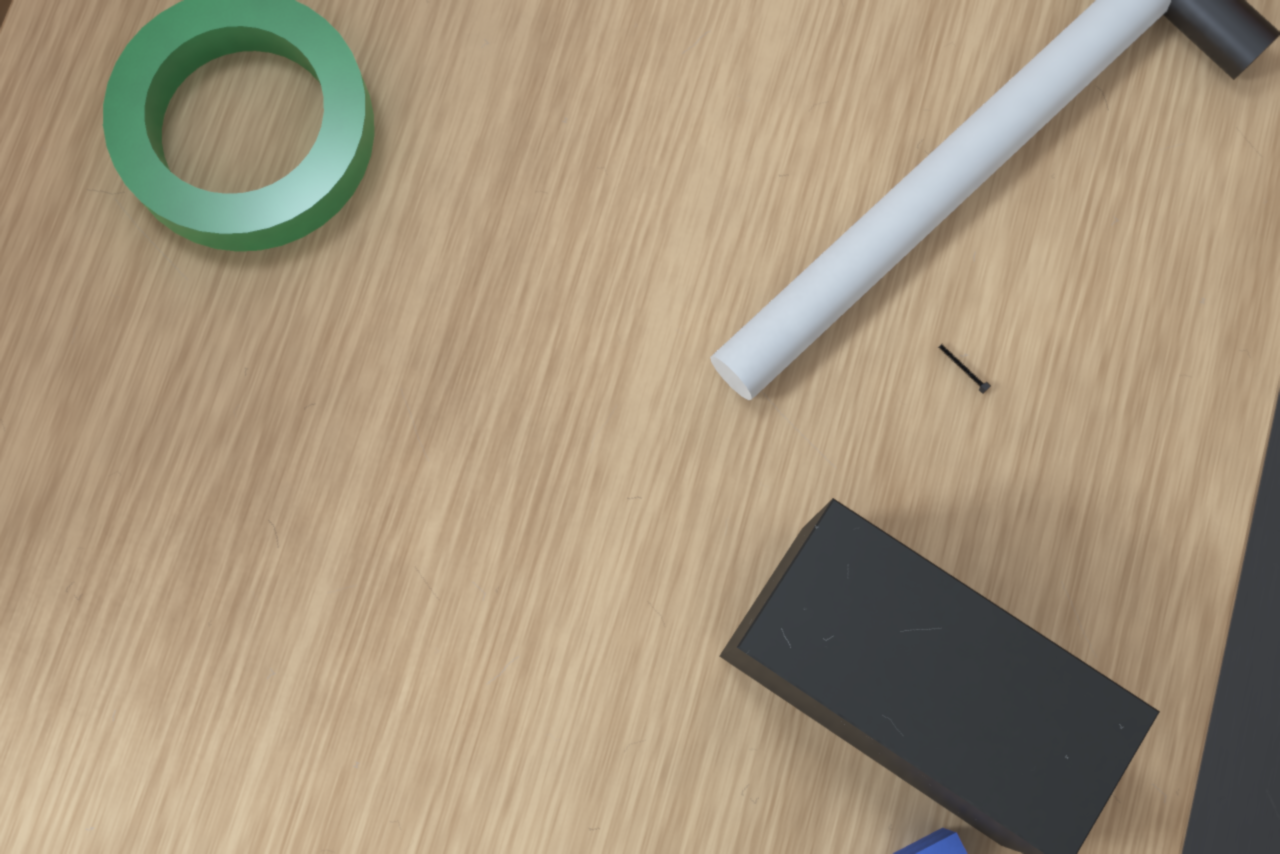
* **depth of the box @ 940,685:** 50.3 cm
* **measured depth of the bolt @ 966,370:** 61.4 cm
* **dist the bolt @ 966,370 to the spot at 1139,27:** 17.1 cm
* **the box @ 940,685 to the spot at 217,767 straight line:** 29.1 cm
* **the spot at 794,352 observed depth:** 59.8 cm
* **viewer distance to the spot at 1196,134:** 64.1 cm
